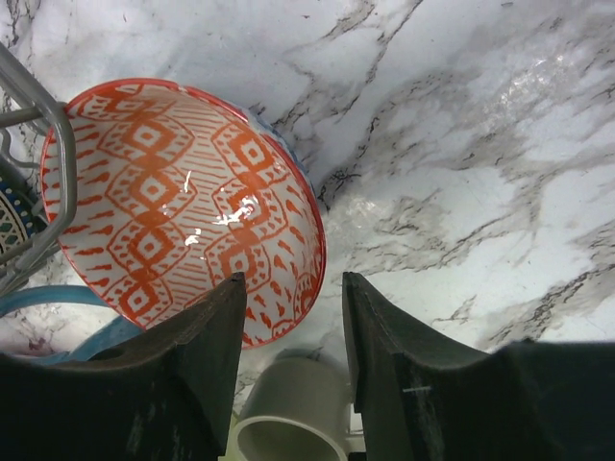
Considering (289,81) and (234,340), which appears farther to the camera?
(289,81)

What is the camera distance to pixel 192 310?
0.342ft

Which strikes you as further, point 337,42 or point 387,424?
point 337,42

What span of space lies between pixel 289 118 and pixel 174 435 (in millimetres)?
135

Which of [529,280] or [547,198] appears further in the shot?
[529,280]

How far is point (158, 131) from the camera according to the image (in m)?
0.16

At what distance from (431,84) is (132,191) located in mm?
139

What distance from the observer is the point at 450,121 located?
15.7 centimetres

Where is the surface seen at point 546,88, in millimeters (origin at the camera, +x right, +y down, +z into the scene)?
(91, -56, 144)

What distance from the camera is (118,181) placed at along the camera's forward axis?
16.7 centimetres

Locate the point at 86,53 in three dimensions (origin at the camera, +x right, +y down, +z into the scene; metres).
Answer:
(-0.106, -0.086, 0.177)

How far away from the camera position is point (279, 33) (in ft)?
0.51

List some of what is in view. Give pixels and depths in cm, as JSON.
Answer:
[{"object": "table", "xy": [461, 144], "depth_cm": 16.0}, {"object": "small red bowl", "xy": [183, 202], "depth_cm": 18.4}]

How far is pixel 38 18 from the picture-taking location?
174mm

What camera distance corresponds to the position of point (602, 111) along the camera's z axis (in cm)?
14.3

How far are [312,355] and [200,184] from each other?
13.1 centimetres

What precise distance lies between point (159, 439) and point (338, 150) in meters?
0.14

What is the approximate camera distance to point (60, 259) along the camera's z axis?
250 mm
